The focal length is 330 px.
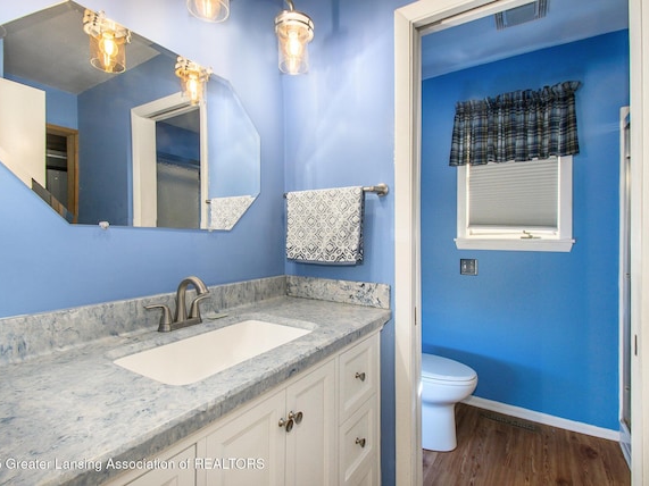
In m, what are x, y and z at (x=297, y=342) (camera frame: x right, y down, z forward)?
(-0.08, 0.29, 0.95)

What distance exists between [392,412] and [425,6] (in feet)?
5.35

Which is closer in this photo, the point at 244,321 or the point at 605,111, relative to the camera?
the point at 244,321

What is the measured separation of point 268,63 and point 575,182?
1.95 metres

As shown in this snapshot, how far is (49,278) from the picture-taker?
35.0 inches

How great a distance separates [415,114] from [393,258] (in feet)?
1.97

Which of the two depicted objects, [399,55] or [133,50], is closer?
[133,50]

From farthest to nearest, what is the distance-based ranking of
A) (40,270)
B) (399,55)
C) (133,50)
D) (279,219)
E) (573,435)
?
(573,435)
(279,219)
(399,55)
(133,50)
(40,270)

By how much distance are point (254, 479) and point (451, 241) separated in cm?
206

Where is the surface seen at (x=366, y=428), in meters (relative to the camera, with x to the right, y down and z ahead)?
(0.16, 0.70, 1.23)

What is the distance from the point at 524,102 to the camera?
2086 mm

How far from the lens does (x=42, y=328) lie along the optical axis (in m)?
0.86

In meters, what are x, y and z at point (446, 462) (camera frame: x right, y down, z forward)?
(0.66, 1.20, 1.76)

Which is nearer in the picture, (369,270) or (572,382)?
(369,270)

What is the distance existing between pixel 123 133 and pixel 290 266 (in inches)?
34.9

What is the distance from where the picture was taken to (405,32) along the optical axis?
1300 mm

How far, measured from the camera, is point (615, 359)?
6.15ft

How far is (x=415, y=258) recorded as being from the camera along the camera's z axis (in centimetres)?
133

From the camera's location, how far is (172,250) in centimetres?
118

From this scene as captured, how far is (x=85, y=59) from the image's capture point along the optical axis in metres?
0.98

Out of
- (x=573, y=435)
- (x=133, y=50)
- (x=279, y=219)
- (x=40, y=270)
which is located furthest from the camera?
(x=573, y=435)

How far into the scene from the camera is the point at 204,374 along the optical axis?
3.41ft

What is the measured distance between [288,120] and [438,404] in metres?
1.77
